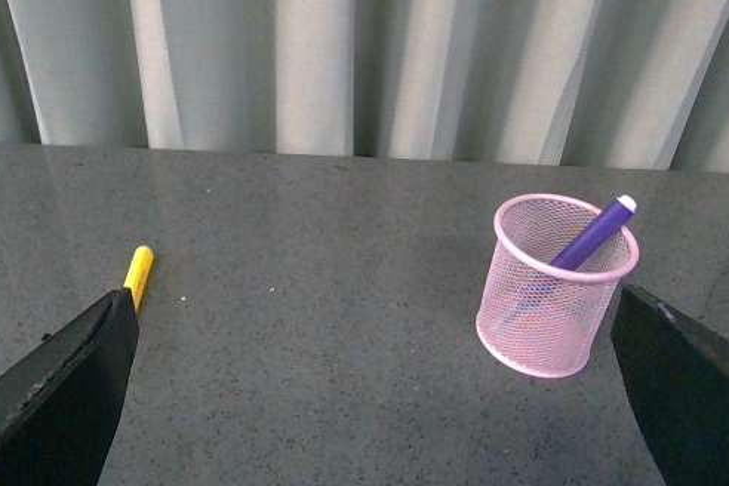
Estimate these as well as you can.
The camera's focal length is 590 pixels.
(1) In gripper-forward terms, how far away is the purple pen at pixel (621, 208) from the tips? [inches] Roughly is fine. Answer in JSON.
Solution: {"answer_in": 10}
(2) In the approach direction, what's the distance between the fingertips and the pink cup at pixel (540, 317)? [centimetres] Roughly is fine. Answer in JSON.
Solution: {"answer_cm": 21}
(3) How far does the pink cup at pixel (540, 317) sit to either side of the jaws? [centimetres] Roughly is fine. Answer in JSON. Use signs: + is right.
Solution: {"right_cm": 14}
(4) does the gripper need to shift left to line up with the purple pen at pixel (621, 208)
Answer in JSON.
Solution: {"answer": false}
